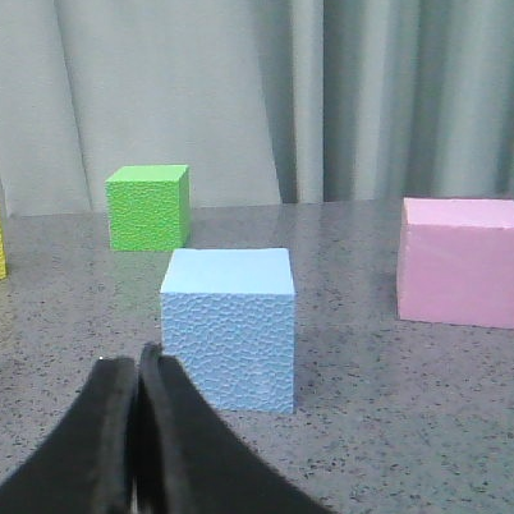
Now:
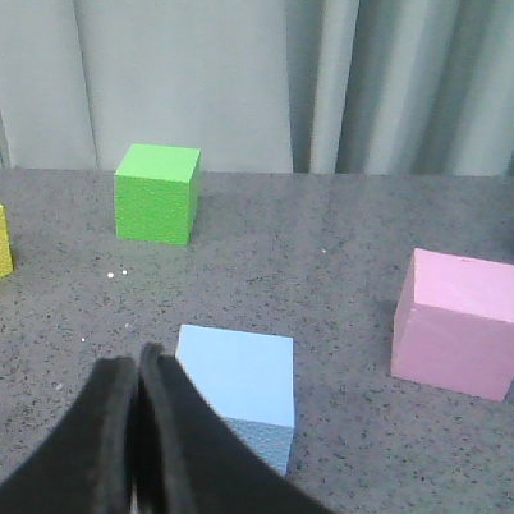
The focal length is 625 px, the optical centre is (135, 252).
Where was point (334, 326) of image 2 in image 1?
[336, 291]
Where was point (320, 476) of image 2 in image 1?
[334, 390]
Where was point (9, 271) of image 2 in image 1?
[3, 275]
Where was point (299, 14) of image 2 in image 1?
[270, 53]
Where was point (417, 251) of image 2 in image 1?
[406, 199]
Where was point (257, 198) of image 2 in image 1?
[249, 220]
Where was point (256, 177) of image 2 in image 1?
[246, 208]
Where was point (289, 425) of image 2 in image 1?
[290, 294]
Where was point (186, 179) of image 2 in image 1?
[175, 179]
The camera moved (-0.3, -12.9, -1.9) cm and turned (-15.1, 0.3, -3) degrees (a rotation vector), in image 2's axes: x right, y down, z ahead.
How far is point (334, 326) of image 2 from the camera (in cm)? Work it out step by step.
Same point in image 1: (336, 291)
Lens distortion: small
Without the rotation = (336, 291) rotated by (15.1, -0.3, 3) degrees = (338, 135)
Shift in y = 135 - 326 = -191 px
Pixels from centre = 135 - 252 = -117 px
Depth = (focal length * move down - pixels from centre * move ahead) / shift = (625 * (-12.9) - (-117) * (-1.9)) / (-191) = (-8062.5 - 222.3) / (-191) = -8284.8 / (-191) = 43.4 cm
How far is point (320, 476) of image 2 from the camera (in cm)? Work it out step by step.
Same point in image 1: (334, 390)
Lens distortion: small
Without the rotation = (334, 390) rotated by (15.1, -0.3, 3) degrees = (323, 233)
Shift in y = 233 - 476 = -243 px
Pixels from centre = 233 - 252 = -19 px
Depth = (focal length * move down - pixels from centre * move ahead) / shift = (625 * (-12.9) - (-19) * (-1.9)) / (-243) = (-8062.5 - 36.1) / (-243) = -8098.6 / (-243) = 33.3 cm
